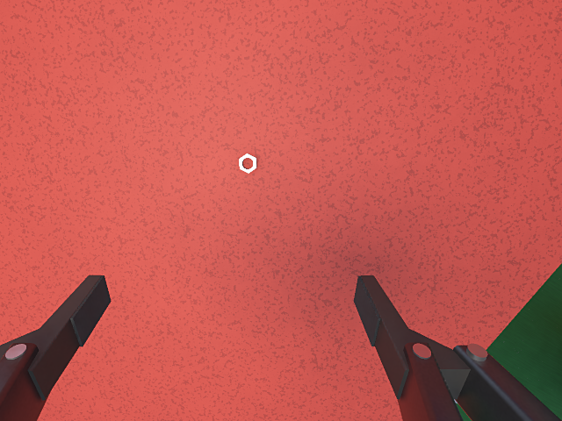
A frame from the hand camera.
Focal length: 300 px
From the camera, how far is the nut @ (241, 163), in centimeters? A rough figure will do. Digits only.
23
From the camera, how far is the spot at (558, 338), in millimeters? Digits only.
1285
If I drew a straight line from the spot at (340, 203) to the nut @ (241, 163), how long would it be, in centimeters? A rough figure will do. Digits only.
8
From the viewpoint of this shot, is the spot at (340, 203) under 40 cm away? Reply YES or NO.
YES.
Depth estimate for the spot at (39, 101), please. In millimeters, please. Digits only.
226
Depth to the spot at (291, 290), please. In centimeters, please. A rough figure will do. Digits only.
26
